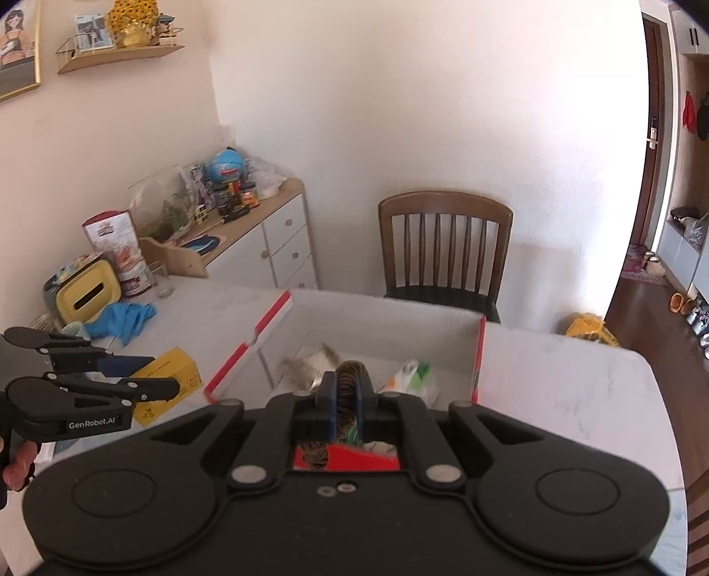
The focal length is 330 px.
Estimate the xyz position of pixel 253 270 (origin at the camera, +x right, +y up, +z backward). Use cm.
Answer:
(-29.3, 10.0, -100.4)

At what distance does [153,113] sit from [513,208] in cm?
130.0

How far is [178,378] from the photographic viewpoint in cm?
22.7

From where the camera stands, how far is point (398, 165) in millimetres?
1078

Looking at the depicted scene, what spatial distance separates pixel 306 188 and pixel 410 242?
46.1cm

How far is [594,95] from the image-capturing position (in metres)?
0.669

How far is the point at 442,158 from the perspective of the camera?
1011 millimetres

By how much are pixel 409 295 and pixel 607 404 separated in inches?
34.43

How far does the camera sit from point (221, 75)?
1032 millimetres

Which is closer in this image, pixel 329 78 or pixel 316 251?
pixel 329 78

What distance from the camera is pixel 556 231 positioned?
1.001 meters

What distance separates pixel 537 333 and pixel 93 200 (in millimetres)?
1154

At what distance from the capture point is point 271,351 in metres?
0.454

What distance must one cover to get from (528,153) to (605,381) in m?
0.819

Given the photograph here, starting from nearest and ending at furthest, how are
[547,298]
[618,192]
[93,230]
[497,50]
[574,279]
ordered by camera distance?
[93,230]
[497,50]
[618,192]
[574,279]
[547,298]

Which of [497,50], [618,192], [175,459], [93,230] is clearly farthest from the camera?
[618,192]

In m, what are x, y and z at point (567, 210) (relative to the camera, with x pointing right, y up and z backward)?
(0.778, 0.326, -0.943)

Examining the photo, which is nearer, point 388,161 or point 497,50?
point 497,50

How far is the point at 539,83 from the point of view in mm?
734

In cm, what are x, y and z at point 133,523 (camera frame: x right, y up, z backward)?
(-3.5, -3.6, -3.6)

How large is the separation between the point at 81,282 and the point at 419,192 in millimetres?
1024

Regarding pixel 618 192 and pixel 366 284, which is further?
pixel 366 284

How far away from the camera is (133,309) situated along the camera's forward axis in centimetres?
62.8
